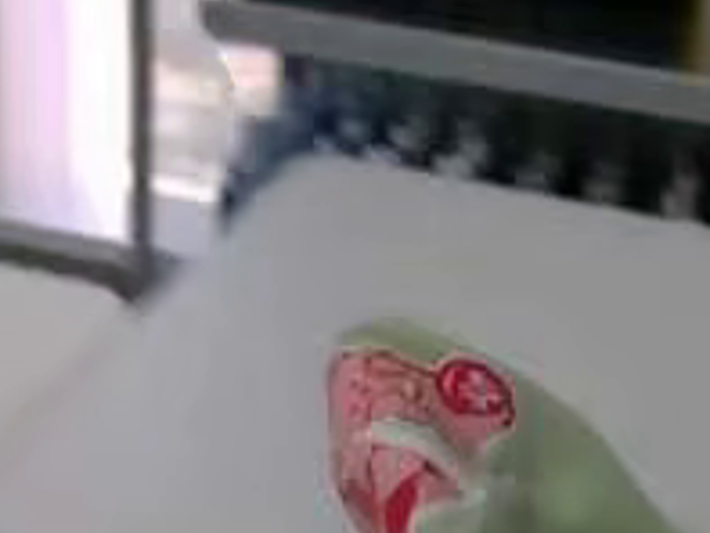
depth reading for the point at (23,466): 37.6 centimetres.
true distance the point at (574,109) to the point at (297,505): 100.3 centimetres.
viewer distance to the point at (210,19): 115.8 centimetres.
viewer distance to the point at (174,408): 40.8 centimetres.
